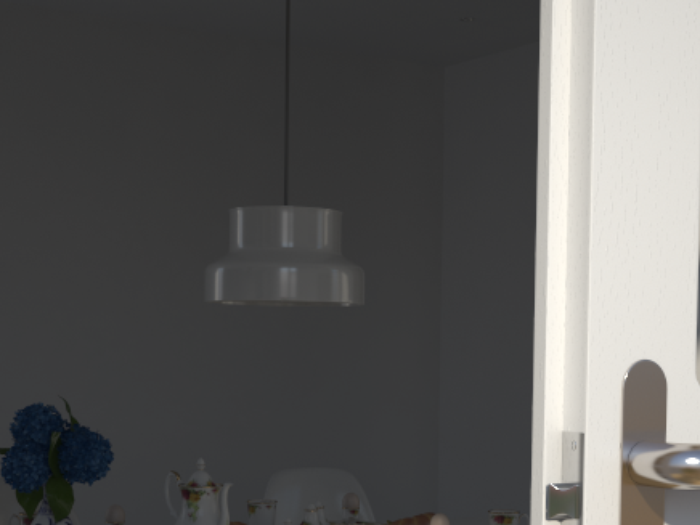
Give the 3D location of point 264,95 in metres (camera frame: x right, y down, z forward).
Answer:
(-0.40, -0.76, 6.73)

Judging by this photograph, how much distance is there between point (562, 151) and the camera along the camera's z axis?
0.97 metres

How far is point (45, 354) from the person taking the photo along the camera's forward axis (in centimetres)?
611

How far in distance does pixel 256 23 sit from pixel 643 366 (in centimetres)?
559

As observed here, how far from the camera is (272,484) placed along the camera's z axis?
4035mm

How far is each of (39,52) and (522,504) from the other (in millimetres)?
2939

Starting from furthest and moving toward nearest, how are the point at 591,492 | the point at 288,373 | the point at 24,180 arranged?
the point at 288,373
the point at 24,180
the point at 591,492

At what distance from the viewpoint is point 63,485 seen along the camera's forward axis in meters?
3.02

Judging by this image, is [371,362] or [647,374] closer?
[647,374]

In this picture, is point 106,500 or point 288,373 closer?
point 106,500

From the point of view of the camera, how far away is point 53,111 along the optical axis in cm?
619

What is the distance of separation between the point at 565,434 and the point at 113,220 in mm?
5489

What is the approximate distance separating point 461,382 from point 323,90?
156 cm

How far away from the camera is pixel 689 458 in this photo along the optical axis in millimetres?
921

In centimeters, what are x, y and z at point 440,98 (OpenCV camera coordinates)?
(46, -81, 726)

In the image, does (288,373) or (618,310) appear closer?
(618,310)

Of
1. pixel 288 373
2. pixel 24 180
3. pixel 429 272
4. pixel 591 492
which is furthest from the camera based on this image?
pixel 429 272

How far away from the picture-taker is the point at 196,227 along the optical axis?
6.52m

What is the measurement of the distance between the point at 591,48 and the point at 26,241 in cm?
536

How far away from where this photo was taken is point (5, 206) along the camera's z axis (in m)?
6.06

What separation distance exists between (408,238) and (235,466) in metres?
1.46

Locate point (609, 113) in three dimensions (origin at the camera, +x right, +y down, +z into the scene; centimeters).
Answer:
(17, -10, 96)

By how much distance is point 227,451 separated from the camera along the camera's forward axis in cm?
653
